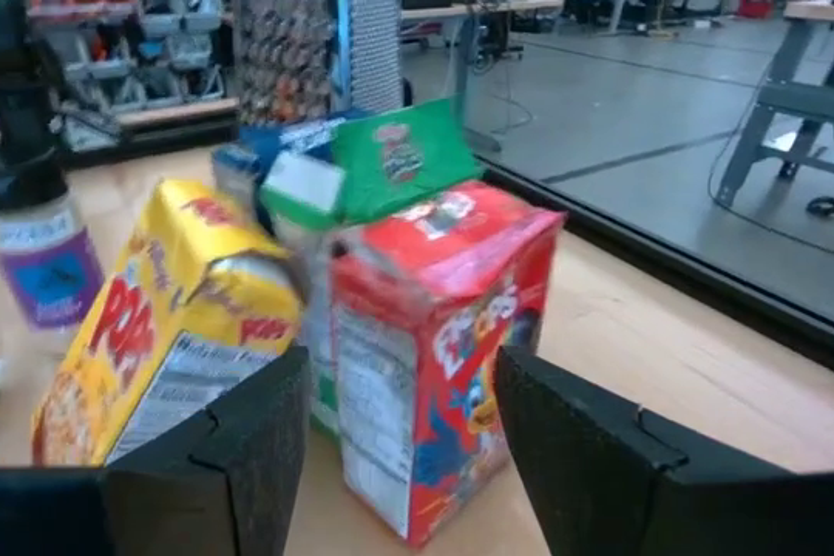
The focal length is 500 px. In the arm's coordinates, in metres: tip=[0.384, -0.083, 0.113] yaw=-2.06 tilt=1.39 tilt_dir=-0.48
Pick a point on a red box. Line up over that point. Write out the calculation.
Red box: pixel (436, 355)
Going straight down, the gripper lands: below the picture
Gap right in the picture: about 0.012 m
Gap up in the picture: about 0.026 m
Picture right, in the arm's axes = (cos(yaw), sin(yaw)) = (cos(-2.06), sin(-2.06)) = (-0.470, -0.883)
Picture up, in the arm's axes = (-sin(yaw), cos(yaw)) = (0.883, -0.470)
Move = gap right * picture right + gap up * picture up = 0.012 * (-0.470, -0.883) + 0.026 * (0.883, -0.470) = (0.017, -0.023) m
Goal = tip + move = (0.384, -0.083) + (0.017, -0.023) = (0.401, -0.106) m
Distance to move = sqrt(0.017^2 + (-0.023)^2) = 0.029 m
Lined up before the move (within 0.02 m)? 0.029 >= 0.02, so no
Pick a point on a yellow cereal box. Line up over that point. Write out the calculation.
Yellow cereal box: pixel (173, 348)
Going straight down, the gripper lands: below the picture
Gap right in the picture: about -0.063 m
Gap up in the picture: about 0.030 m
Picture right, in the arm's axes = (cos(yaw), sin(yaw)) = (cos(-2.06), sin(-2.06)) = (-0.470, -0.883)
Picture up, in the arm's axes = (-sin(yaw), cos(yaw)) = (0.883, -0.470)
Move = gap right * picture right + gap up * picture up = -0.063 * (-0.470, -0.883) + 0.030 * (0.883, -0.470) = (0.056, 0.042) m
Goal = tip + move = (0.384, -0.083) + (0.056, 0.042) = (0.440, -0.041) m
Distance to move = sqrt(0.056^2 + 0.042^2) = 0.070 m
Lined up before the move (within 0.02 m)? 0.070 >= 0.02, so no
